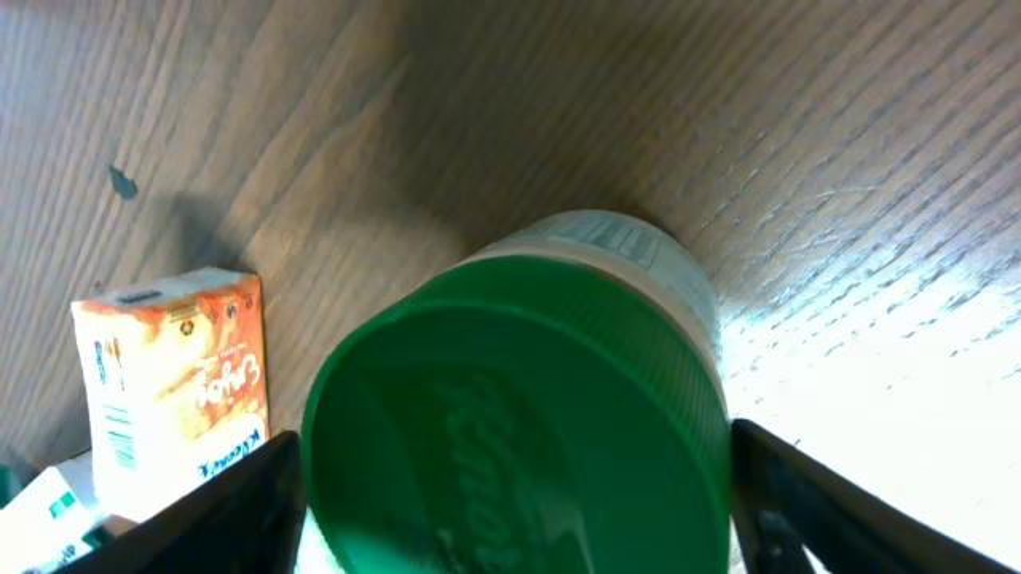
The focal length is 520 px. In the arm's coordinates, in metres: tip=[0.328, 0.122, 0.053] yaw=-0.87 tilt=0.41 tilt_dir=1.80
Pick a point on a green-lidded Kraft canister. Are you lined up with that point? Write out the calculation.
Green-lidded Kraft canister: pixel (516, 440)
Where the gripper would land: (504, 474)
Offset right in the image ≈ 0.007 m
Offset up in the image ≈ 0.016 m
Image right, in the arm's axes = (cos(yaw), sin(yaw)) = (cos(-0.87), sin(-0.87)) = (0.645, -0.764)
Image up, in the arm's axes = (-sin(yaw), cos(yaw)) = (0.764, 0.645)
Move = offset right × image right + offset up × image up = 0.007 × (0.645, -0.764) + 0.016 × (0.764, 0.645) = (0.017, 0.005) m
Target = tip + move = (0.328, 0.122) + (0.017, 0.005) = (0.345, 0.127) m
Distance to move = √(0.017² + 0.005²) = 0.018 m
Lined up (within 0.02 m)? 0.018 < 0.02, so yes
